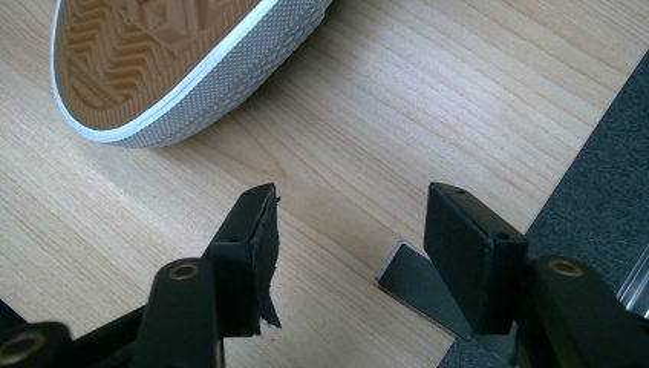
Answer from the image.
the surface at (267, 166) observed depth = 5.9 inches
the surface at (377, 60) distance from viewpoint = 6.2 inches
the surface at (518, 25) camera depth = 6.2 inches
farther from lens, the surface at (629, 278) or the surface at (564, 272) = the surface at (629, 278)
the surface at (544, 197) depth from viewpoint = 5.8 inches
